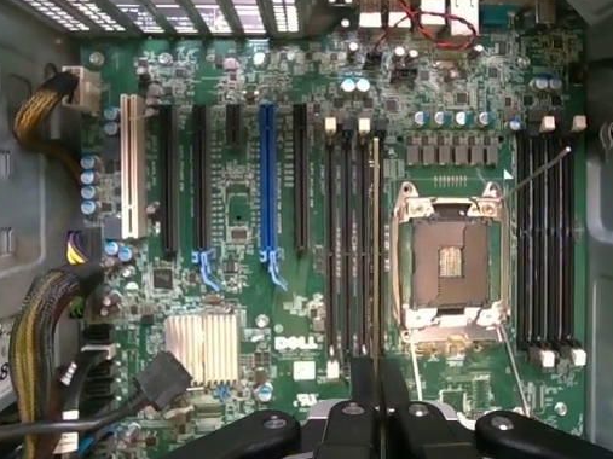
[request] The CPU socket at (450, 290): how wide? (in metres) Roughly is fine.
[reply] ~0.08 metres
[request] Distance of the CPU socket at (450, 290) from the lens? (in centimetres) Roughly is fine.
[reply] ~31 centimetres
